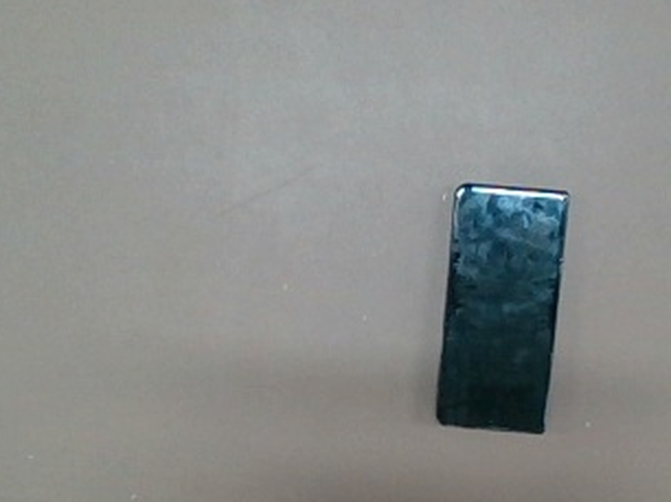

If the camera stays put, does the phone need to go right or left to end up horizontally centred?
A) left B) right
A
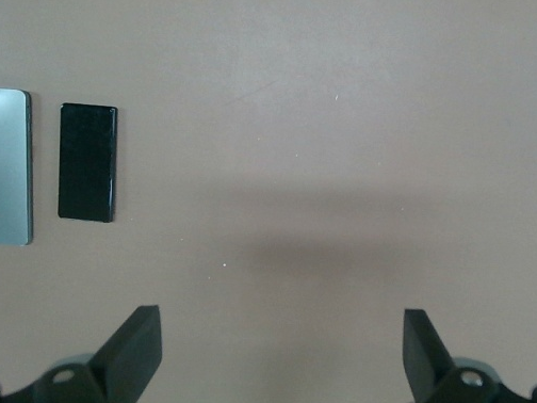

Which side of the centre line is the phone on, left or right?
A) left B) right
A
